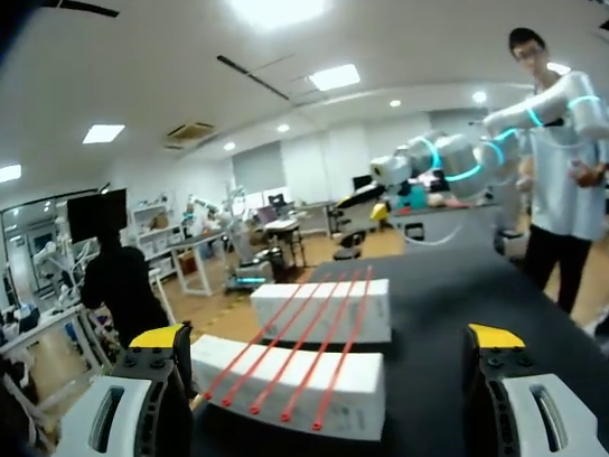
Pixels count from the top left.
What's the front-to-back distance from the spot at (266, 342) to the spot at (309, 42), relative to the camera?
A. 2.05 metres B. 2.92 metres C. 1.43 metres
C
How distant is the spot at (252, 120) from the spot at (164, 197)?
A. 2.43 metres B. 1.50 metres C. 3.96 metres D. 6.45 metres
A
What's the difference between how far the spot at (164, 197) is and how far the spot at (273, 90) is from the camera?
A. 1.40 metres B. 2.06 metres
A
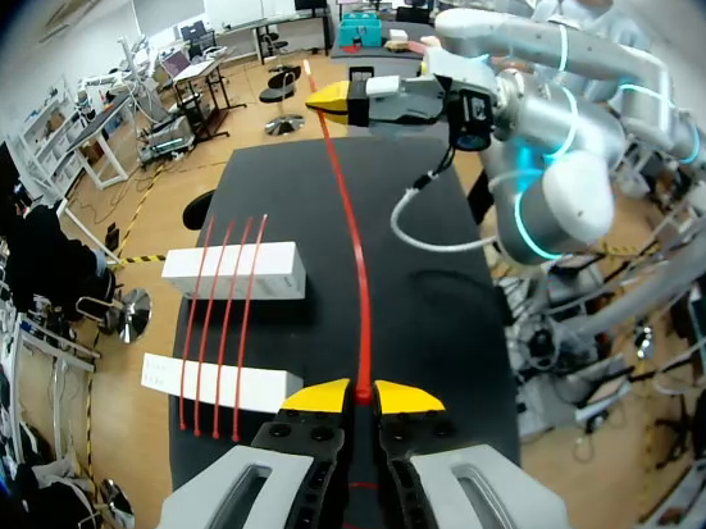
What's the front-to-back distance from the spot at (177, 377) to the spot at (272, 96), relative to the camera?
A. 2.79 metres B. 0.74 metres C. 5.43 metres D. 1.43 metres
D
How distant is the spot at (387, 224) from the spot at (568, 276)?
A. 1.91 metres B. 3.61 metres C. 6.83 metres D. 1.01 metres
D
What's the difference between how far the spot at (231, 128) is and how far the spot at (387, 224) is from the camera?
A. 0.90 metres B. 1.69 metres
B
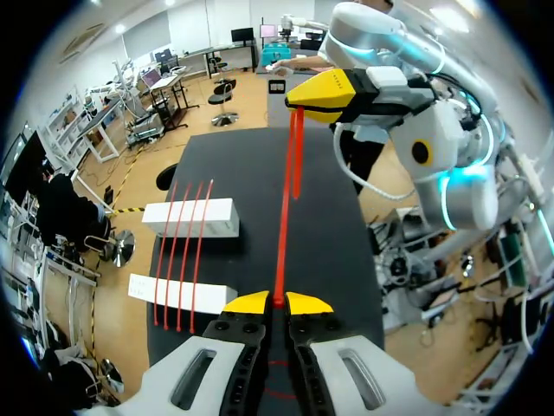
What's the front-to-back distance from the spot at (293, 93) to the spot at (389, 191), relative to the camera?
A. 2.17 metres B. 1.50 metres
B
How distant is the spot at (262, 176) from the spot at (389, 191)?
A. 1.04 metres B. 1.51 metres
B
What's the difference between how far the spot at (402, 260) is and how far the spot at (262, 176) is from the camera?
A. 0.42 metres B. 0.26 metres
A
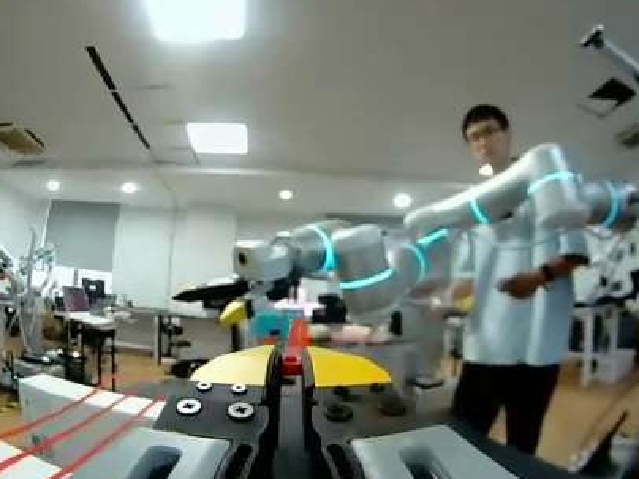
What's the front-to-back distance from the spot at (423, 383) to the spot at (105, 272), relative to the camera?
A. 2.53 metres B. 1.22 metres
A
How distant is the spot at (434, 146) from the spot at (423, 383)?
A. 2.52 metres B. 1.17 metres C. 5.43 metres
A
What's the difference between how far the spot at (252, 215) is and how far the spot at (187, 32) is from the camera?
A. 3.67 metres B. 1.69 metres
A
